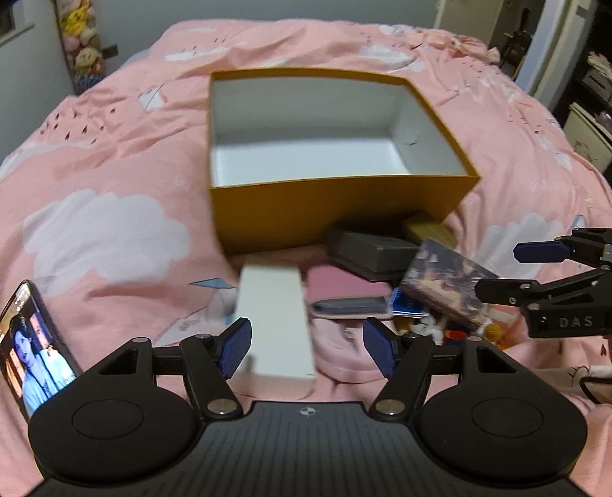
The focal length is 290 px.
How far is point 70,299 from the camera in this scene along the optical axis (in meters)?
0.140

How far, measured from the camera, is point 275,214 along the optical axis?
245 millimetres

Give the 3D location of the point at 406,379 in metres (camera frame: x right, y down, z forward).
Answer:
(0.027, 0.034, 0.072)

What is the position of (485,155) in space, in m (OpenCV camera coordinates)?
(0.301, -0.175, 0.401)

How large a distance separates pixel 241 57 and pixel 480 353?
0.672 meters

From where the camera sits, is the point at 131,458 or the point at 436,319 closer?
the point at 131,458

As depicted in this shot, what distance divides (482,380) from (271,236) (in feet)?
0.760

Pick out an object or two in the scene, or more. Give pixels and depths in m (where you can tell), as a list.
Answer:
- pink wallet [344, 294]
- open yellow box [337, 207]
- phone [31, 344]
- dark grey box [371, 249]: 0.246 m
- picture-printed box [448, 283]
- long white box [274, 321]

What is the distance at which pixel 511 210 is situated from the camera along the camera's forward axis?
32.5 centimetres

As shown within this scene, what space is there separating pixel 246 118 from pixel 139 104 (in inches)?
9.12

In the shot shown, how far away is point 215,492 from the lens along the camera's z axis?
3.5 centimetres

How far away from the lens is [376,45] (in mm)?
583

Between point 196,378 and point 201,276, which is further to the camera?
point 201,276

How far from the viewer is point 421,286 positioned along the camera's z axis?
0.225 m

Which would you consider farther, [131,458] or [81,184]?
[81,184]

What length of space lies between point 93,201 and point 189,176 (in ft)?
0.337

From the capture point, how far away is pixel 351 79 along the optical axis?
334 millimetres

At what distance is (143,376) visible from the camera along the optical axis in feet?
0.217
